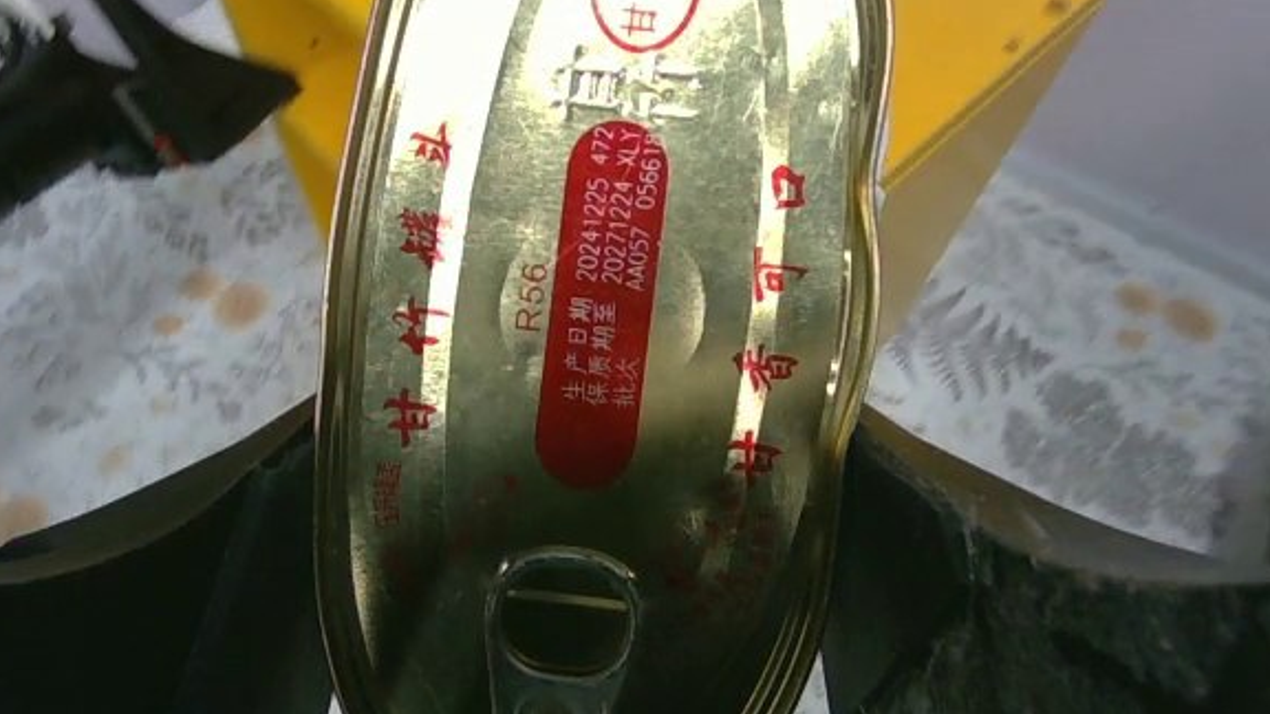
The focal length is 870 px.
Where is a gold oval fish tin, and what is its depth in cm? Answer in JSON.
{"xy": [600, 325], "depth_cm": 10.3}
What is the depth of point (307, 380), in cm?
61.9
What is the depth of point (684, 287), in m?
0.104
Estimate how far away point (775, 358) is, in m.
0.104
